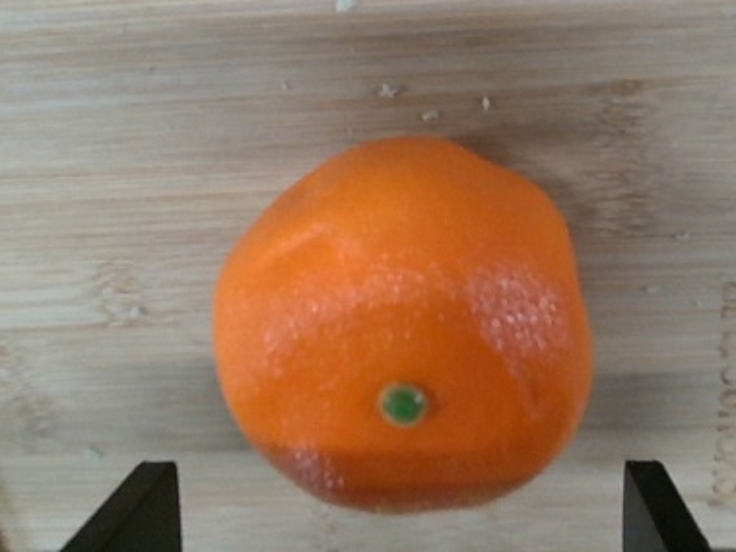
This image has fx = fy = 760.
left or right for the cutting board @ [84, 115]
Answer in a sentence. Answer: To grasp the cutting board, the jaws have to slide left.
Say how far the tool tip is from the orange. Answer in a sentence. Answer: Measured at the fingertips, my distance to the orange is 5.8 cm.
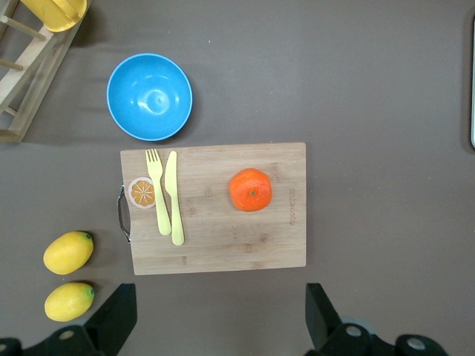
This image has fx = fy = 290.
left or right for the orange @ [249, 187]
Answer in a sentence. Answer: To grasp the orange @ [249, 187], the jaws have to slide right.
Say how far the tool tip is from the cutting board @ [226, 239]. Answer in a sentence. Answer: Measured at the fingertips, my distance to the cutting board is 37.8 cm.
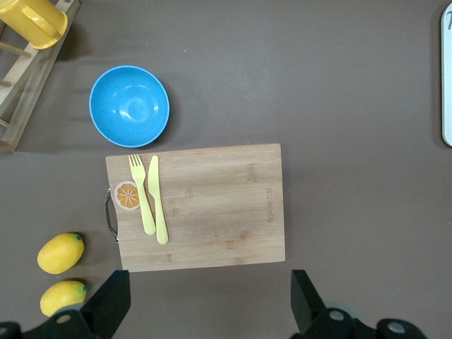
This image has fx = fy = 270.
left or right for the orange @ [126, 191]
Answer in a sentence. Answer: To grasp the orange @ [126, 191], the jaws have to slide left.
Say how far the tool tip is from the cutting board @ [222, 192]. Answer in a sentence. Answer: Measured at the fingertips, my distance to the cutting board is 36.2 cm.
